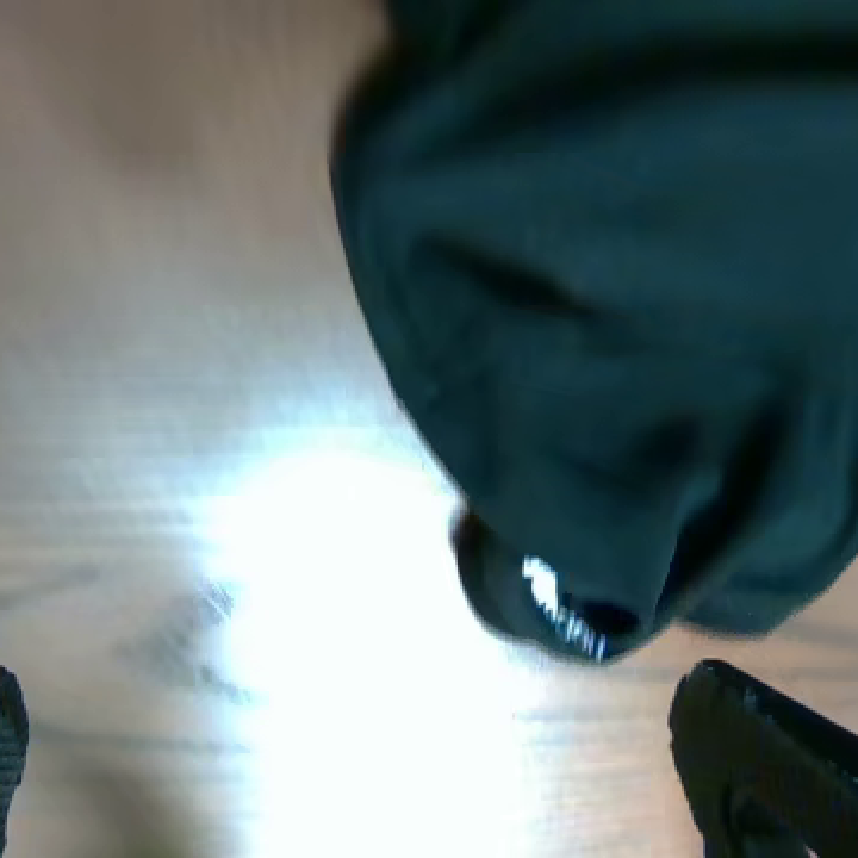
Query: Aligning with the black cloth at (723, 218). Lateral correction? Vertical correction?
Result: right: 109 millimeters, then up: 29 millimeters
